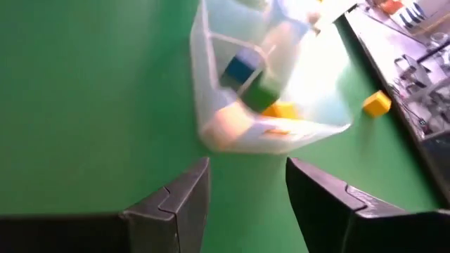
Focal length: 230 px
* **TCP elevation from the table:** 11.0 centimetres
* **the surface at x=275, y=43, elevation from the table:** 2.6 centimetres
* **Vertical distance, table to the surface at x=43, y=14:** 0.0 centimetres
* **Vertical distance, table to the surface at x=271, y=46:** 1.9 centimetres
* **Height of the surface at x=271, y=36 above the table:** 3.1 centimetres
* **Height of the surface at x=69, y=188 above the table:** 0.0 centimetres
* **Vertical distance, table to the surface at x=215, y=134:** 2.2 centimetres
